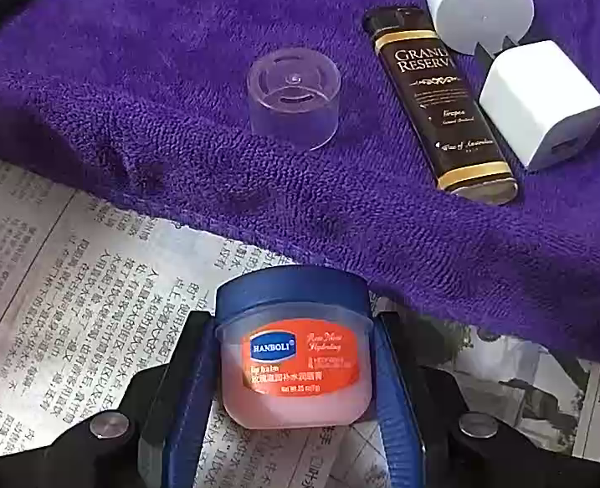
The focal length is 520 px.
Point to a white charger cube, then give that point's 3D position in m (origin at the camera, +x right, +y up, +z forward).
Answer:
(544,105), at (0.067, 0.037, 0.126)

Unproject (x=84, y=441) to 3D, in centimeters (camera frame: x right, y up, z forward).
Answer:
(-3.5, -3.3, 7.5)

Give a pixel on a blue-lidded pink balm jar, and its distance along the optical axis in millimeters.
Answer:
(294,351), 109 millimeters

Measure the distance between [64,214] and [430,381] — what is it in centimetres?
11.5

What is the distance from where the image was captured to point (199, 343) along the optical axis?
0.352ft

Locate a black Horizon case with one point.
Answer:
[0, 0]

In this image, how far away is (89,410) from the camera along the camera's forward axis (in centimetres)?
11.9

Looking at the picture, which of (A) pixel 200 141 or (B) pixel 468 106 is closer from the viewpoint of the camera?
(A) pixel 200 141

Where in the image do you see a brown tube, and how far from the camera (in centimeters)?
[442, 105], 14.4 centimeters

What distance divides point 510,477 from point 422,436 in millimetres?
17

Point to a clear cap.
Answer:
(294, 95)

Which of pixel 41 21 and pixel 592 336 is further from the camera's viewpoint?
pixel 41 21

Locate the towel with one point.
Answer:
[199, 4]

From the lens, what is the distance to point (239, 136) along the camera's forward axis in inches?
4.33

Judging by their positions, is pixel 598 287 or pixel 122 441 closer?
pixel 122 441

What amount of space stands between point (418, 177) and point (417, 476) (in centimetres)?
9.1

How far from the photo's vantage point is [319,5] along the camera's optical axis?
0.586ft

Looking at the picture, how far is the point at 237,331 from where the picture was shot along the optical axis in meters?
0.113

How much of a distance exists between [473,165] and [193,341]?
86mm

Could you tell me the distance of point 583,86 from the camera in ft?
0.419

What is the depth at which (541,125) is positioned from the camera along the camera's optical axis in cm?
12.8

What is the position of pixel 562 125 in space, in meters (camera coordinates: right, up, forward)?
(0.073, 0.031, 0.126)

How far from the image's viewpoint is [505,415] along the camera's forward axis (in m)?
0.119
